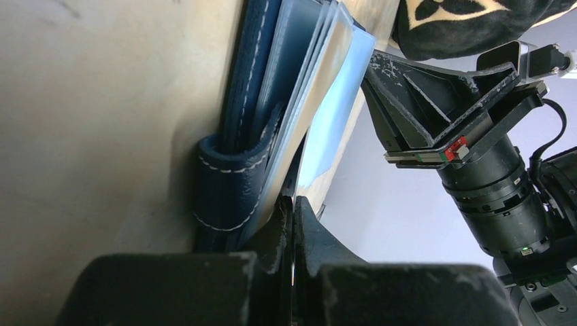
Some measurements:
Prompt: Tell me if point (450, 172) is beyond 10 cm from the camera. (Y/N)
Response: Y

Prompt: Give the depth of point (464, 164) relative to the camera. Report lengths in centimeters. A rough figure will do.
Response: 20 cm or so.

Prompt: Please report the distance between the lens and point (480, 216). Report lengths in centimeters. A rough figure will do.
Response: Roughly 23 cm from the viewpoint.

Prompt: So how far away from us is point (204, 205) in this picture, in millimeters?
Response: 69 mm, roughly.

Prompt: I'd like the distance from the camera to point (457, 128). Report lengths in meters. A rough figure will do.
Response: 0.20 m from the camera.

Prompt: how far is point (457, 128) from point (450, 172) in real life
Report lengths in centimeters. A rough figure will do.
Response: Roughly 4 cm in a straight line.

